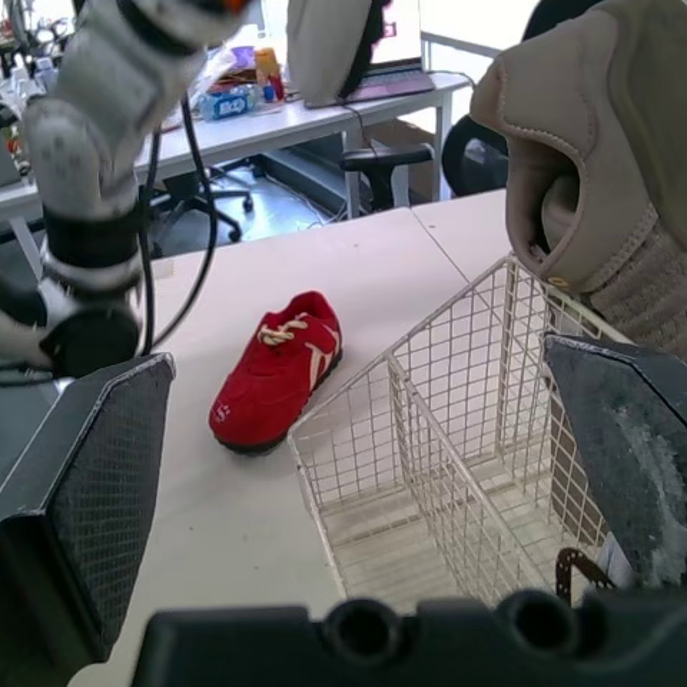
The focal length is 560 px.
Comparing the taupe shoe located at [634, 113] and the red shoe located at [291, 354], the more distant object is the red shoe.
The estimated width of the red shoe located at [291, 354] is 7.1 centimetres.
